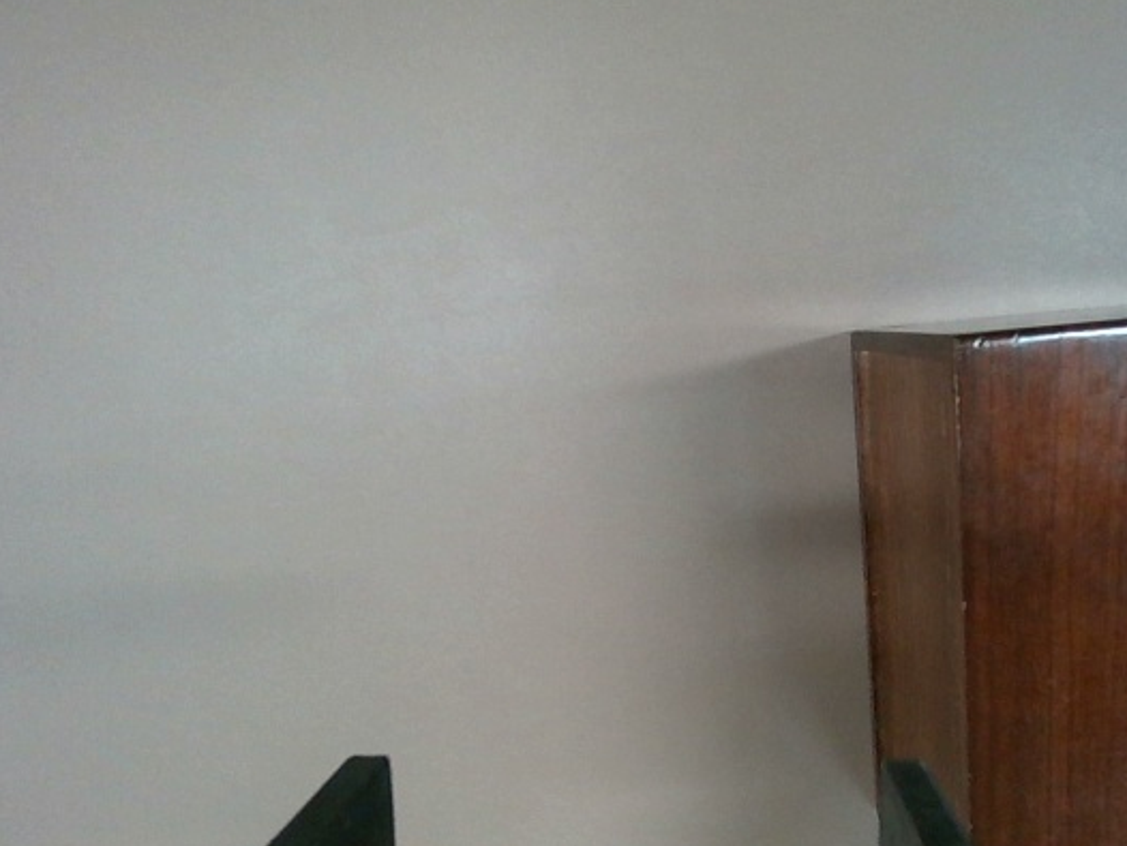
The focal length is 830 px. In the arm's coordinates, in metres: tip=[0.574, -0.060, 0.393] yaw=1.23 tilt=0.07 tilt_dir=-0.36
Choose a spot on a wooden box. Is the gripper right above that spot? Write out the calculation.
Wooden box: at (1117, 510)
Going straight down, the gripper lands at: (673, 489)
Error right in the picture ≈ 0.190 m
Error up in the picture ≈ 0.022 m, ignoring height (the point only appears below the landing spot because of the viewpoint)
Picture right, in the arm's axes = (cos(yaw), sin(yaw)) = (cos(1.23), sin(1.23)) = (0.334, 0.942)
Picture up, in the arm's axes = (-sin(yaw), cos(yaw)) = (-0.942, 0.334)
Move = error right × picture right + error up × picture up = 0.190 × (0.334, 0.942) + 0.022 × (-0.942, 0.334) = (0.043, 0.186) m
Target = tip + move = (0.574, -0.060) + (0.043, 0.186) = (0.617, 0.126) m
Length of the move = √(0.043² + 0.186²) = 0.191 m
Lined up (within 0.02 m)? 0.191 ≥ 0.02, so no
